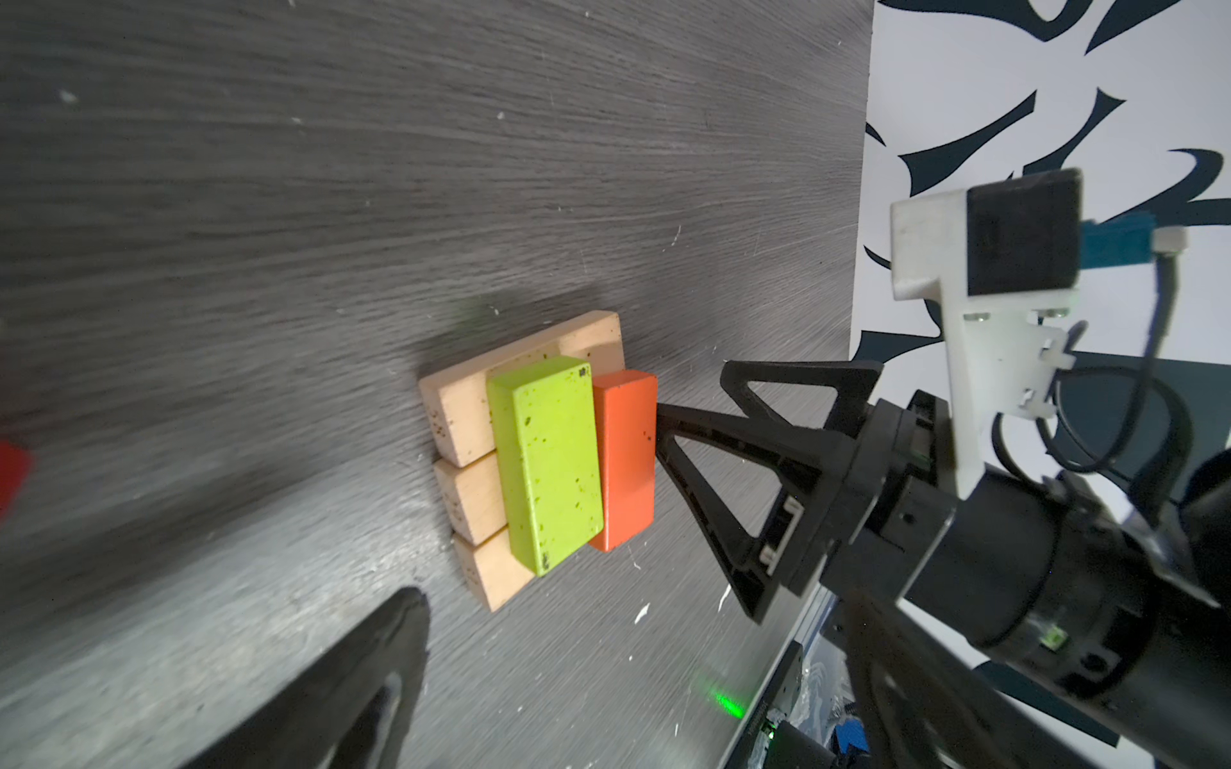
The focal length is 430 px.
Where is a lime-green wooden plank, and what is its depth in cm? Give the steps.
Location: (549, 465)
Opposite edges: (498, 472), (598, 459)
Apparent size = sqrt((598 - 498)^2 + (472 - 459)^2) = 101 px
Real size: about 3.2 cm
Distance from the camera = focal length * real size / apparent size = 430 * 3.2 / 101 = 13.6 cm
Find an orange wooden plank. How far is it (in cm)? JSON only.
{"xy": [623, 459], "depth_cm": 15.4}
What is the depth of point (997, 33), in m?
0.398
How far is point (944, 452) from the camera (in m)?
0.135
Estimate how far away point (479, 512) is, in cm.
13.3
